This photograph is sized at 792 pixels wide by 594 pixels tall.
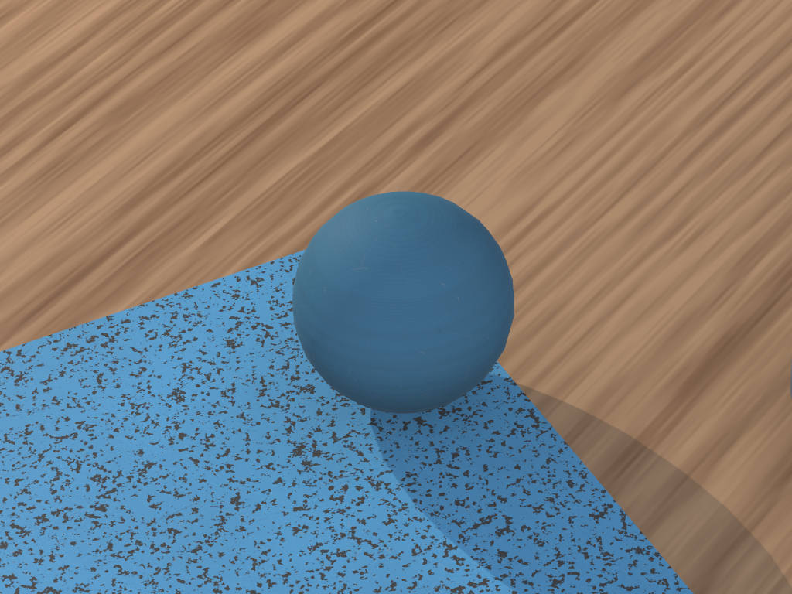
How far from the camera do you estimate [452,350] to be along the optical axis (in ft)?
2.338

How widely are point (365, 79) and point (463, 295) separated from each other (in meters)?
0.171

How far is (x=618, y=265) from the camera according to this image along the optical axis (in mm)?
790

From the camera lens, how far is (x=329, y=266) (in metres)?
0.715

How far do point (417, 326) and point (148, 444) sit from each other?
8.2cm

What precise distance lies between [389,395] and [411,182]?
4.71 inches

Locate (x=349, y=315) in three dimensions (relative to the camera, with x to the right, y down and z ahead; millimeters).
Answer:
(-11, 4, 710)

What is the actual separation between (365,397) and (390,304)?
3.0 cm

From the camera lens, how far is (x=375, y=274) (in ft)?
2.325

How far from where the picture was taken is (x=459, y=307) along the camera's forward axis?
711 mm

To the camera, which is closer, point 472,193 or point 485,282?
point 485,282

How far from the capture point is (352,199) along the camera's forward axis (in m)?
0.819

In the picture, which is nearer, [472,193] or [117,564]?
[117,564]

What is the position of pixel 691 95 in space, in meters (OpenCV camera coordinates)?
(0.088, -0.060, 0.853)

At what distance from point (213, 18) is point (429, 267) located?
213 millimetres

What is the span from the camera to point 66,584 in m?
0.700

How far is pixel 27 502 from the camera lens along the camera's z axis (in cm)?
72.4

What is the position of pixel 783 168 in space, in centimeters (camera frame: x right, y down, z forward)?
(11.1, -3.7, 82.2)

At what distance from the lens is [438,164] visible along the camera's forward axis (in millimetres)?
831

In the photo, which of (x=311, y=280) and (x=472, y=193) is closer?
(x=311, y=280)

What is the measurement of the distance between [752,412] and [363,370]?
0.104 m
